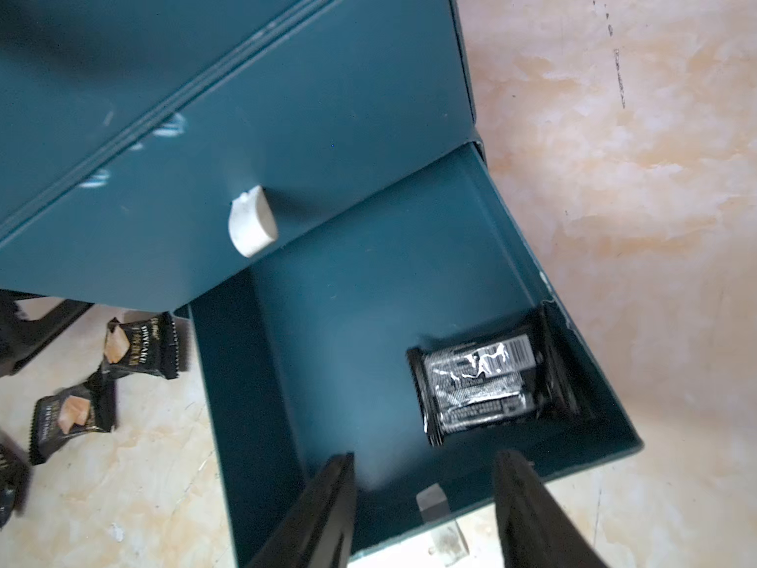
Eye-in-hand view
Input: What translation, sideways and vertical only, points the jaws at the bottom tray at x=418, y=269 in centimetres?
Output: Left by 0.2 cm / up by 0.1 cm.
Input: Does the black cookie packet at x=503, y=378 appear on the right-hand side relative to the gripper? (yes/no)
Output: Yes.
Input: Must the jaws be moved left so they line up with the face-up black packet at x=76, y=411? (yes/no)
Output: Yes.
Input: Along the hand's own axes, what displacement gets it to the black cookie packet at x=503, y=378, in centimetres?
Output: Right by 4.4 cm / down by 3.0 cm / forward by 7.7 cm.
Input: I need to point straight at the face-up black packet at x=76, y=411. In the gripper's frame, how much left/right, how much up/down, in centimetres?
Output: Left by 28.8 cm / down by 12.0 cm.
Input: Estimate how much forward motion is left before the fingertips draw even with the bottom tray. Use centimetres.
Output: Approximately 14.2 cm.
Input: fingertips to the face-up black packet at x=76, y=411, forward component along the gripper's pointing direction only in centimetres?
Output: Approximately 14.0 cm.
